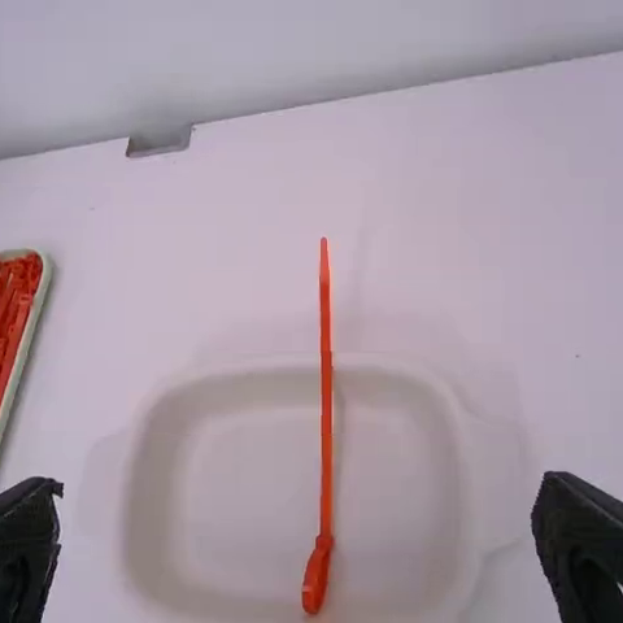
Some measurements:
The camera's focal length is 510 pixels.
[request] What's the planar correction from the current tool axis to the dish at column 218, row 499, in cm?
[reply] Move 4.9 centimetres to the left and 16.1 centimetres down.
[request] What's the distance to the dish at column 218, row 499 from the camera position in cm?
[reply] It's roughly 30.9 centimetres from the lens.
